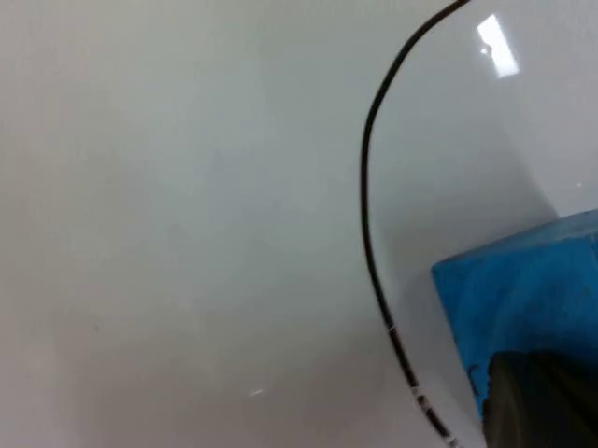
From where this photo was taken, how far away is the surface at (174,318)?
approximately 12.3cm
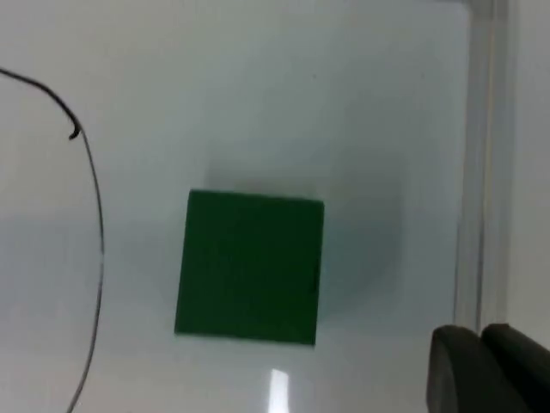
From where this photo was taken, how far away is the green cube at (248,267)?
approximately 17.9cm
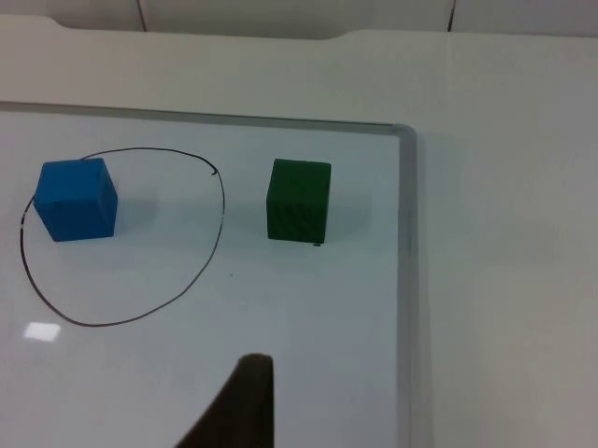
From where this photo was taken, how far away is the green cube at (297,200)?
approximately 45.0cm
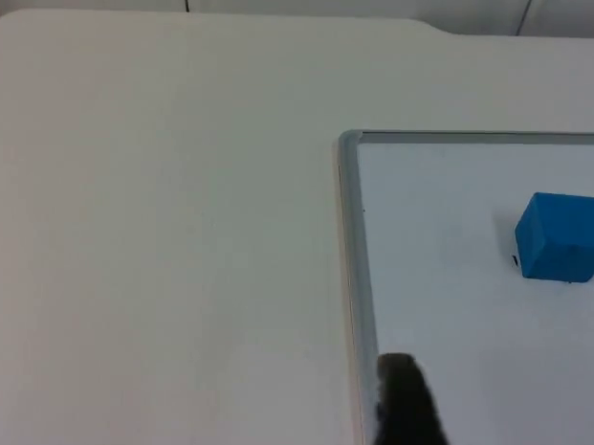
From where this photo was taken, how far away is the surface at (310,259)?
approximately 47.0cm
